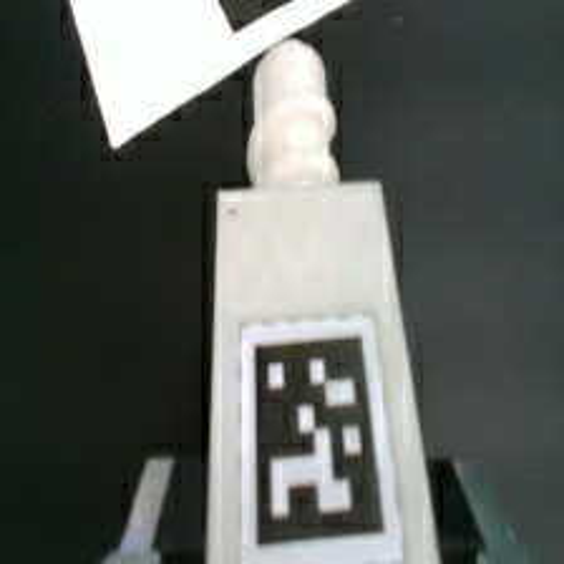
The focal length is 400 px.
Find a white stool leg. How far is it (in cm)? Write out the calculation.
Location: (308, 328)
Edge pixels: (215, 302), (399, 302)
Apparent size = 399 − 215 = 184 px
Actual size ≈ 3.4 cm
Depth = focal length × actual size / apparent size = 400 × 3.4 / 184 = 7.4 cm
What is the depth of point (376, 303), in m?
0.074
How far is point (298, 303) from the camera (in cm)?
7.4
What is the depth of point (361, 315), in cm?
7.3
